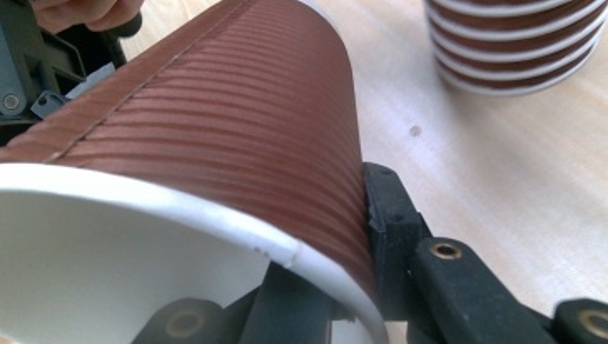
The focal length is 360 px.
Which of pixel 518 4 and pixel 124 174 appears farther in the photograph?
pixel 518 4

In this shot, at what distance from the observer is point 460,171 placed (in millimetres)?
186

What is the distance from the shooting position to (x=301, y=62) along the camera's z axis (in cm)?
10.6

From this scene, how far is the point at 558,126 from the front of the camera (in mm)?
175

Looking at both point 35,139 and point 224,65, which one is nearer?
point 35,139

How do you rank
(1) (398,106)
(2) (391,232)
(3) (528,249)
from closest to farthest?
(2) (391,232)
(3) (528,249)
(1) (398,106)

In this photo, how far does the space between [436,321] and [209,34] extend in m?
0.09

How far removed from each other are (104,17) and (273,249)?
0.623 ft

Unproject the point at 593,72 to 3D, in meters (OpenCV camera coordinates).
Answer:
(0.149, -0.051, 0.179)

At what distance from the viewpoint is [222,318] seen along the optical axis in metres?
0.06

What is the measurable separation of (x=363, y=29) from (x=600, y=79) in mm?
145

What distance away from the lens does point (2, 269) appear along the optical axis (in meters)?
0.10

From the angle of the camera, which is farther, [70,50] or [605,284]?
[70,50]

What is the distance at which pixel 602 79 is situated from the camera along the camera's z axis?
0.18 metres

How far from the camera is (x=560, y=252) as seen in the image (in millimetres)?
154

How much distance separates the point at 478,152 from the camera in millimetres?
186

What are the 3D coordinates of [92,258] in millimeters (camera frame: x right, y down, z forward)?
(-73, 30, 128)

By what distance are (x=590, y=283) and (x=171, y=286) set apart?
0.567 ft

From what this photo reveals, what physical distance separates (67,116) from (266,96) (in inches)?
1.51

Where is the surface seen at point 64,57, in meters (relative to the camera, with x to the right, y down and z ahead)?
(-0.113, -0.054, 0.176)

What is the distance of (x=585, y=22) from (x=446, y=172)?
90mm

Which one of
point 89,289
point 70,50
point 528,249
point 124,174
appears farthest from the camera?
point 70,50

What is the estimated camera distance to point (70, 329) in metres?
0.12
